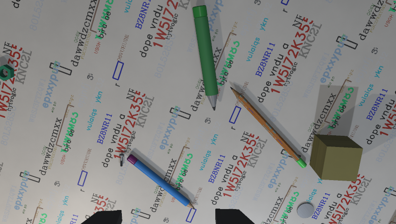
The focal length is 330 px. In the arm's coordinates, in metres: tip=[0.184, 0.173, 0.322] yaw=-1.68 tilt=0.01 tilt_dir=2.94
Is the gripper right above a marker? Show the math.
Marker: at (205, 53)
Going straight down, the gripper lands at: (187, 77)
Offset right in the image: about 0.023 m
Offset up in the image: about 0.031 m
Image right, in the arm's axes = (cos(yaw), sin(yaw)) = (cos(-1.68), sin(-1.68)) = (-0.109, -0.994)
Image up, in the arm's axes = (-sin(yaw), cos(yaw)) = (0.994, -0.109)
Move = offset right * image right + offset up * image up = 0.023 * (-0.109, -0.994) + 0.031 * (0.994, -0.109) = (0.028, -0.026) m
Goal = tip + move = (0.184, 0.173) + (0.028, -0.026) = (0.212, 0.147) m
Distance to move = sqrt(0.028^2 + (-0.026)^2) = 0.038 m
Lined up (within 0.02 m)? 0.038 >= 0.02, so no
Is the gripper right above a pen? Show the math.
Pen: at (159, 181)
Going straight down, the gripper lands at: (187, 77)
Offset right in the image: about -0.037 m
Offset up in the image: about -0.132 m
Image right, in the arm's axes = (cos(yaw), sin(yaw)) = (cos(-1.68), sin(-1.68)) = (-0.109, -0.994)
Image up, in the arm's axes = (-sin(yaw), cos(yaw)) = (0.994, -0.109)
Move = offset right * image right + offset up * image up = -0.037 * (-0.109, -0.994) + (-0.132) * (0.994, -0.109) = (-0.127, 0.051) m
Goal = tip + move = (0.184, 0.173) + (-0.127, 0.051) = (0.057, 0.224) m
Distance to move = sqrt((-0.127)^2 + 0.051^2) = 0.137 m
Lined up (within 0.02 m)? 0.137 >= 0.02, so no
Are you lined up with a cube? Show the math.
Cube: at (335, 158)
Going straight down, the gripper lands at: (187, 77)
Offset right in the image: about 0.172 m
Offset up in the image: about -0.088 m
Image right, in the arm's axes = (cos(yaw), sin(yaw)) = (cos(-1.68), sin(-1.68)) = (-0.109, -0.994)
Image up, in the arm's axes = (-sin(yaw), cos(yaw)) = (0.994, -0.109)
Move = offset right * image right + offset up * image up = 0.172 * (-0.109, -0.994) + (-0.088) * (0.994, -0.109) = (-0.106, -0.161) m
Goal = tip + move = (0.184, 0.173) + (-0.106, -0.161) = (0.078, 0.012) m
Distance to move = sqrt((-0.106)^2 + (-0.161)^2) = 0.193 m
Lined up (within 0.02 m)? 0.193 >= 0.02, so no
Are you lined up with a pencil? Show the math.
Pencil: at (269, 128)
Going straight down, the gripper lands at: (187, 77)
Offset right in the image: about 0.100 m
Offset up in the image: about -0.062 m
Image right, in the arm's axes = (cos(yaw), sin(yaw)) = (cos(-1.68), sin(-1.68)) = (-0.109, -0.994)
Image up, in the arm's axes = (-sin(yaw), cos(yaw)) = (0.994, -0.109)
Move = offset right * image right + offset up * image up = 0.100 * (-0.109, -0.994) + (-0.062) * (0.994, -0.109) = (-0.073, -0.093) m
Goal = tip + move = (0.184, 0.173) + (-0.073, -0.093) = (0.111, 0.080) m
Distance to move = sqrt((-0.073)^2 + (-0.093)^2) = 0.118 m
Lined up (within 0.02 m)? 0.118 >= 0.02, so no
